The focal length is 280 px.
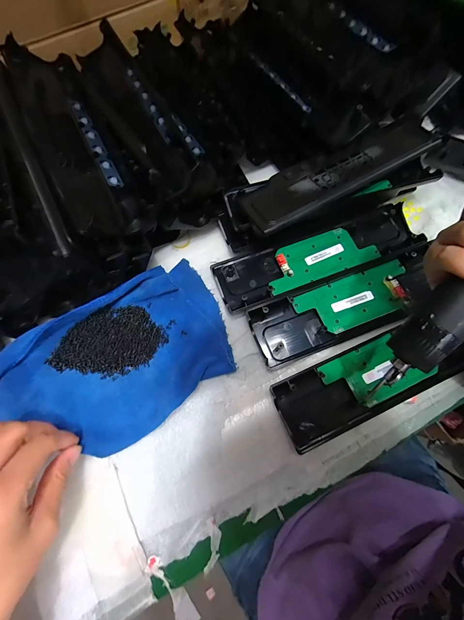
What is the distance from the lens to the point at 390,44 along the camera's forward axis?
344 millimetres

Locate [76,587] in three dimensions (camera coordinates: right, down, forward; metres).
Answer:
(-0.132, 0.235, 0.235)

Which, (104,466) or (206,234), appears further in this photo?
(206,234)

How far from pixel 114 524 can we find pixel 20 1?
991 millimetres

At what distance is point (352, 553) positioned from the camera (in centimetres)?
30.6

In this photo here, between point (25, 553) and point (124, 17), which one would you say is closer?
point (25, 553)

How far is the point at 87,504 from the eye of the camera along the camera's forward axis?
0.826 ft

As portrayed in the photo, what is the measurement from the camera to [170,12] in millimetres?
750

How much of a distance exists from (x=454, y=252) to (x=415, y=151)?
0.21m

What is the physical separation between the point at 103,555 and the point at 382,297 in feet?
1.21

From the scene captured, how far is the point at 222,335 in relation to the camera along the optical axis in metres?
0.30

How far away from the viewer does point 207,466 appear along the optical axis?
262 mm

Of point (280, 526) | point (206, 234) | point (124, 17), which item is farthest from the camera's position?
point (124, 17)

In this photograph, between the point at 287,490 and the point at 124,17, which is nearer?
the point at 287,490

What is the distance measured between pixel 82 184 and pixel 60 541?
324mm

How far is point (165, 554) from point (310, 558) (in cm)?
19.1

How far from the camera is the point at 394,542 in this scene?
1.028 ft

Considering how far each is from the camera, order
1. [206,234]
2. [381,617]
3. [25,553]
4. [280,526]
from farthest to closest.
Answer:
[280,526]
[206,234]
[381,617]
[25,553]

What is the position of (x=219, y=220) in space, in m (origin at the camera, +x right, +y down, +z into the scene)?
(-0.016, -0.110, 0.341)

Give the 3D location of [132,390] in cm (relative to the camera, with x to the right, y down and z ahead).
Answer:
(-10.1, 8.2, 28.2)

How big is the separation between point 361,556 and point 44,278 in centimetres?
43.3

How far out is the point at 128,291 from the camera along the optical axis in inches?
11.85

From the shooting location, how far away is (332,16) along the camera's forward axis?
1.211ft
